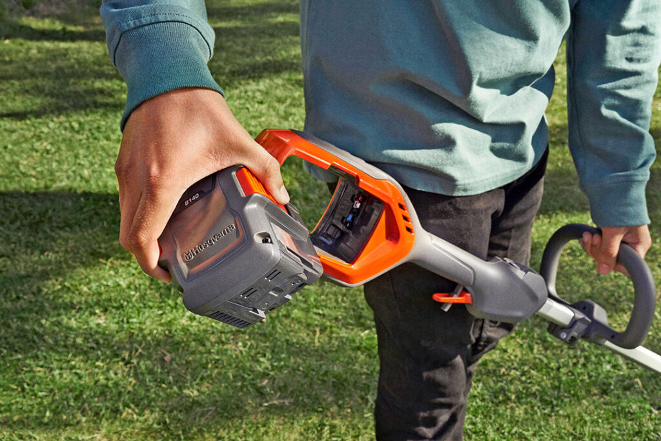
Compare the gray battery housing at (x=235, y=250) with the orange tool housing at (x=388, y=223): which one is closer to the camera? The gray battery housing is closer.
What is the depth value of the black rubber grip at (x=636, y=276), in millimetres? Somewhere near 1051 millimetres.
